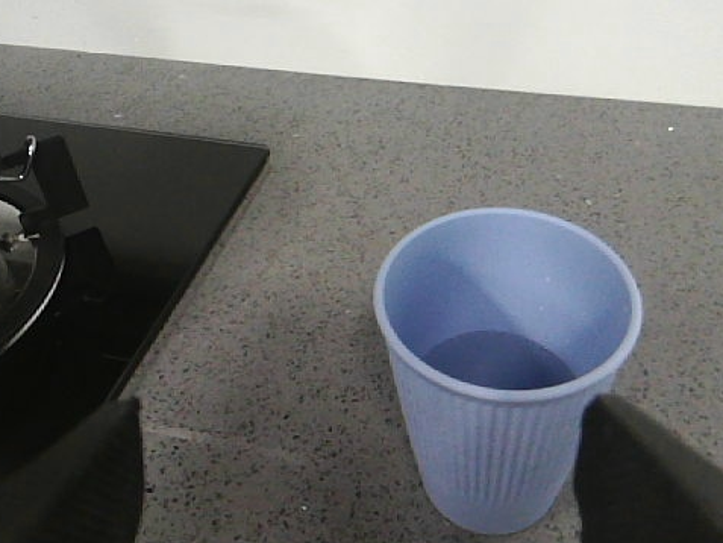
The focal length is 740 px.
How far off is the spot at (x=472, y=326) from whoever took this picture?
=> 29.4 cm
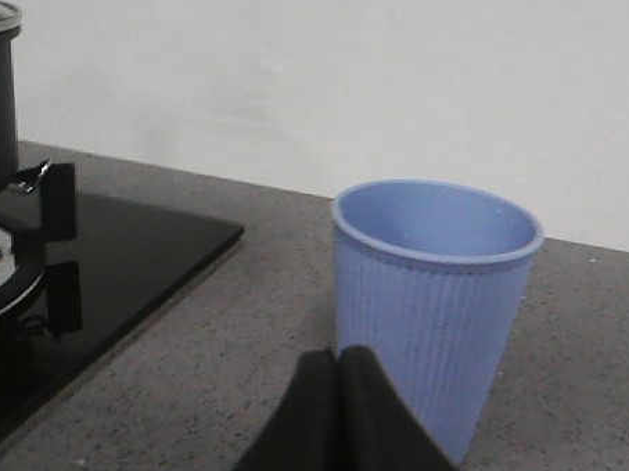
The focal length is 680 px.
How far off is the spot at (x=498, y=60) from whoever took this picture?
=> 49.7 cm
